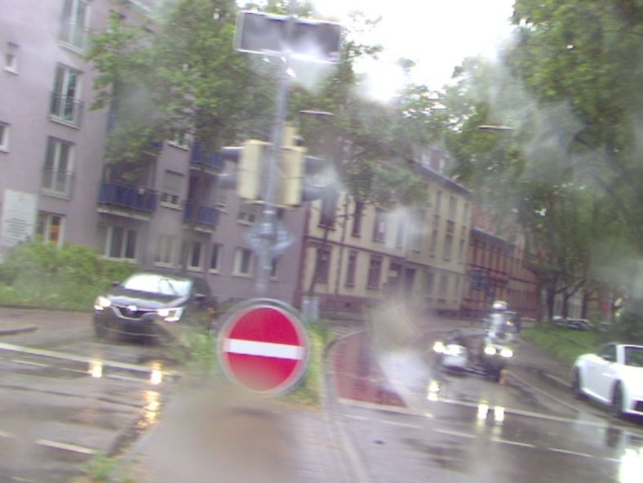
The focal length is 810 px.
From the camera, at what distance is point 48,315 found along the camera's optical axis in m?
20.2

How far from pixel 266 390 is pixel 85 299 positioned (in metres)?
18.5

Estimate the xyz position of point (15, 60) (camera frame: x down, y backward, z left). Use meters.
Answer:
(-6.20, -29.74, 11.04)

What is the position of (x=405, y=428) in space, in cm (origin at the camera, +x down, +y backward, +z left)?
(125, -551, -59)

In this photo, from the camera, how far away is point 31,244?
2488 cm

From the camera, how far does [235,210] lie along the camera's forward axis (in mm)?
42469

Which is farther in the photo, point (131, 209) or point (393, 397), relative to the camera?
point (131, 209)

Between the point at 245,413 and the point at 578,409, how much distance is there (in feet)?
29.7

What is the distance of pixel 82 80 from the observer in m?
32.5

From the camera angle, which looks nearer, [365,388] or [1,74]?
[365,388]

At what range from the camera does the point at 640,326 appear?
2934 cm

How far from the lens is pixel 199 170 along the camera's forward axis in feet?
127

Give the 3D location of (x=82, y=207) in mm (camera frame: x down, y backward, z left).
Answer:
(-1305, -32964, 9655)

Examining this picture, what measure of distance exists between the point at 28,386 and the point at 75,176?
2443 cm

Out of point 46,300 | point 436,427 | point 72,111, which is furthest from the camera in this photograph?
point 72,111

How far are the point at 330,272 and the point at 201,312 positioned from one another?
3.14 ft

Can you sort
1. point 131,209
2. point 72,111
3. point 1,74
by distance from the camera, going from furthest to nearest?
point 131,209 → point 72,111 → point 1,74

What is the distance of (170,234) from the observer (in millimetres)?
37971

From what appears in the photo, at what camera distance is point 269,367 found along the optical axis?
5.64 meters

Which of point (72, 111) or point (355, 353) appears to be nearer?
point (355, 353)

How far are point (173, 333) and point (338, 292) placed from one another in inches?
46.9

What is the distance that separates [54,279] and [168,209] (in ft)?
49.2

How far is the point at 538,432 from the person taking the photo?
11.1 metres
